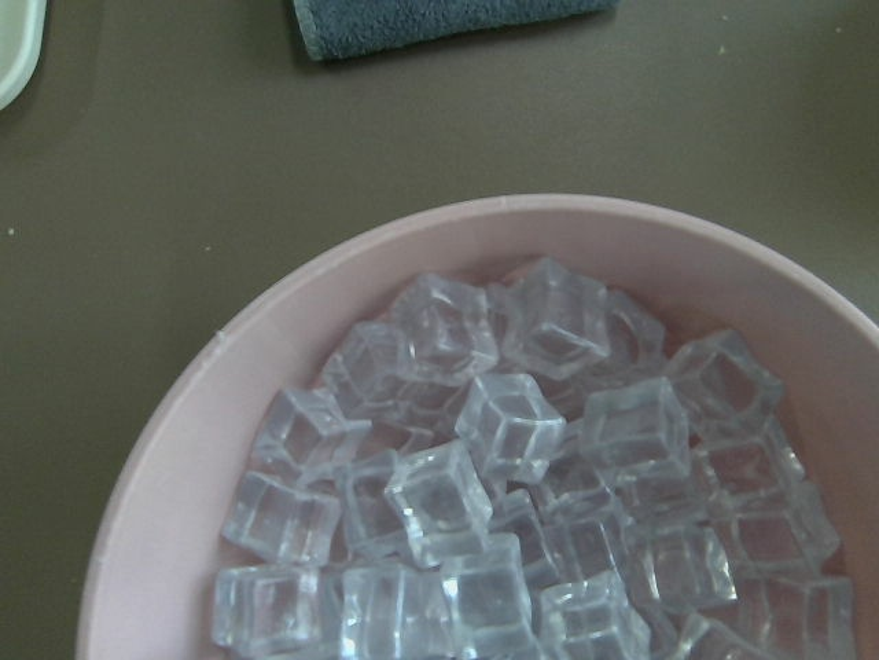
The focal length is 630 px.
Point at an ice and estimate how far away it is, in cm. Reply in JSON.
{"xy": [511, 432], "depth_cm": 17.5}
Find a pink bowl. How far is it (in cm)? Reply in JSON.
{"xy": [701, 274], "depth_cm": 15.0}
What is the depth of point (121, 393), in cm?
23.6
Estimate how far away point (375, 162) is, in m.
0.242
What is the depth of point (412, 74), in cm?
24.5
